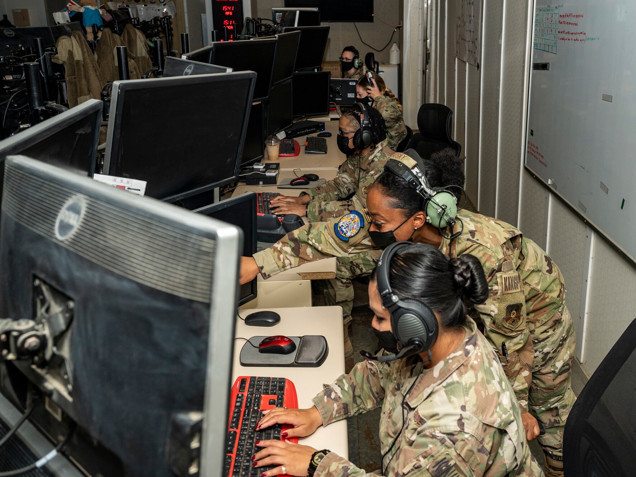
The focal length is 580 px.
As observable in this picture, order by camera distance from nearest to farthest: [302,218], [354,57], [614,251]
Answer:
[614,251] < [302,218] < [354,57]

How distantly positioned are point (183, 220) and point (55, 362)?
0.90 ft

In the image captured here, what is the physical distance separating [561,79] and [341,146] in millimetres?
1121

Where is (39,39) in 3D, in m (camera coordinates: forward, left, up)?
(2.35, 1.11, 0.79)

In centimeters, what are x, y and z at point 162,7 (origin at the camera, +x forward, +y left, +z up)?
(601, 159, 236)

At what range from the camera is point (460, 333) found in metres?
1.22

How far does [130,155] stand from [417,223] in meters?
0.81

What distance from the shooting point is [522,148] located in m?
3.18

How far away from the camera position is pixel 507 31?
3.47 meters

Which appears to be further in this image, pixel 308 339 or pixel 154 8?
pixel 154 8

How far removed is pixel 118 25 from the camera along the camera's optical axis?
5.99 metres

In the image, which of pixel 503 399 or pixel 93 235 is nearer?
pixel 93 235

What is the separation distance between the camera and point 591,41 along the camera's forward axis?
218 centimetres

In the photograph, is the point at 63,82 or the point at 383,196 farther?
the point at 63,82

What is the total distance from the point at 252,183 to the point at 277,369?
189 cm

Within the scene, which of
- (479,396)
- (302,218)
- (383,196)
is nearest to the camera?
(479,396)

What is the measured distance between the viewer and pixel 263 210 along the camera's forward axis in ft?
9.23

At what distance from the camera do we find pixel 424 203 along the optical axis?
1.65m

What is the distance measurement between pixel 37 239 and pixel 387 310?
2.29ft

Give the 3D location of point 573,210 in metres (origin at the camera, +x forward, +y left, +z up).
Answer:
(2.44, -1.07, 0.12)

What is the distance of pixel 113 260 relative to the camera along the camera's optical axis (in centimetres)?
57

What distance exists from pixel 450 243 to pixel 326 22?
7.73 metres

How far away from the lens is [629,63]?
1.86 m
